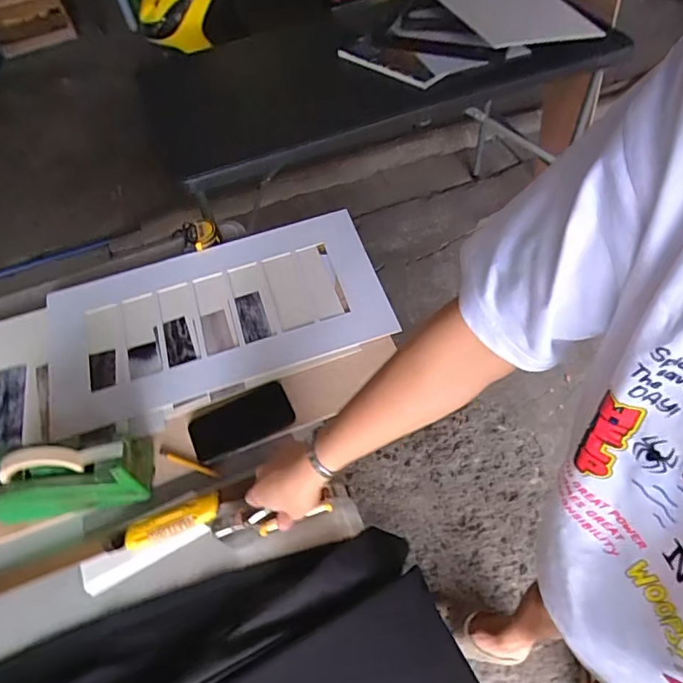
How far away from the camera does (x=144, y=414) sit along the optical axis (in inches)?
31.38

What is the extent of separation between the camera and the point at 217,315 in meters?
0.885

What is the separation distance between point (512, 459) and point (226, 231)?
1000 millimetres

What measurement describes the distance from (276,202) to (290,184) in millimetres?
98

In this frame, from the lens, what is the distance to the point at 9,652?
0.638 meters

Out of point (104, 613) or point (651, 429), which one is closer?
point (651, 429)

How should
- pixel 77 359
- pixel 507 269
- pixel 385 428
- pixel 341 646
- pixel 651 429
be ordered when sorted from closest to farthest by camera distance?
pixel 651 429, pixel 507 269, pixel 385 428, pixel 341 646, pixel 77 359

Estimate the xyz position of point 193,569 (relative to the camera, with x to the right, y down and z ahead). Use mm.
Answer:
(-191, 294, 670)

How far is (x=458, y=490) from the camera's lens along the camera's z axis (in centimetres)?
141.2

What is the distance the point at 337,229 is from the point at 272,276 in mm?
145

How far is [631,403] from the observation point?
0.321 m

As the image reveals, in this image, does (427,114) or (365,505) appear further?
(365,505)

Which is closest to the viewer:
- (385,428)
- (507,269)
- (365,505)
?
(507,269)

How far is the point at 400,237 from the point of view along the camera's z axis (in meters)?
2.007

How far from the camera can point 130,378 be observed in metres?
0.839

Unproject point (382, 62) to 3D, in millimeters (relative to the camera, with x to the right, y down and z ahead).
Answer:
(105, -709, 1314)

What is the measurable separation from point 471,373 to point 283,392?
0.389 m

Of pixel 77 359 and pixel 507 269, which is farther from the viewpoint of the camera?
pixel 77 359

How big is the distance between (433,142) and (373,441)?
6.811 ft

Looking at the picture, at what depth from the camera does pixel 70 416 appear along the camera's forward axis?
0.812m

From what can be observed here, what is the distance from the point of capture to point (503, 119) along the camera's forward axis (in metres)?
2.296

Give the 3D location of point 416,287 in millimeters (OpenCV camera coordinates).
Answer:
(276, -199, 1900)

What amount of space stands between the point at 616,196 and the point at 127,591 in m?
0.694
